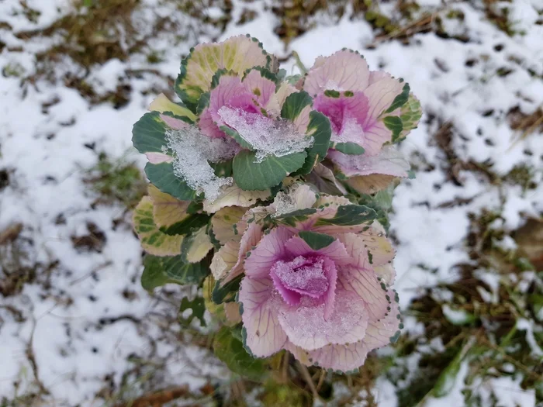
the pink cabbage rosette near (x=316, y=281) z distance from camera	43.3 cm
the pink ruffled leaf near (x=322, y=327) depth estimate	43.5 cm
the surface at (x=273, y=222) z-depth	43.7 cm
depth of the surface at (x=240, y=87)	44.2 cm
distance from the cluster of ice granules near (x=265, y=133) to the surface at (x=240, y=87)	3.7 cm
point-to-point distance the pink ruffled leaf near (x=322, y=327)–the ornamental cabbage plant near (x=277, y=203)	9.2 cm
